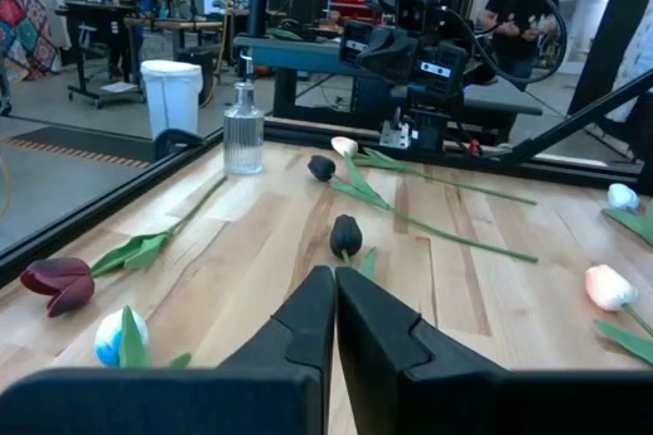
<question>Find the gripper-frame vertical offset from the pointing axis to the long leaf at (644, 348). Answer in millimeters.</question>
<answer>Down by 158 mm.</answer>
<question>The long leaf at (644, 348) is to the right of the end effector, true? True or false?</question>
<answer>True.</answer>
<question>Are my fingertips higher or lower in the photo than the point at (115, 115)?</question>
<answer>Lower.</answer>
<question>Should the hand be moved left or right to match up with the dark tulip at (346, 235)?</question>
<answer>Right.</answer>
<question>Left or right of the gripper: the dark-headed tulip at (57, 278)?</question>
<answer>Left.</answer>
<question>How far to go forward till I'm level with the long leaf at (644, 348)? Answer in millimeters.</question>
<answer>171 mm.</answer>
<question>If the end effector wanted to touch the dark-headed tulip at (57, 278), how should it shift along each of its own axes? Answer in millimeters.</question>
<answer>Left by 198 mm; down by 101 mm; forward by 182 mm.</answer>
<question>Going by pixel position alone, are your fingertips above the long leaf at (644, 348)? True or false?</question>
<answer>True.</answer>
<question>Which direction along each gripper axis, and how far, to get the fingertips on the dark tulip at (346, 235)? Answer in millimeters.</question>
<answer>Right by 37 mm; down by 107 mm; forward by 281 mm.</answer>
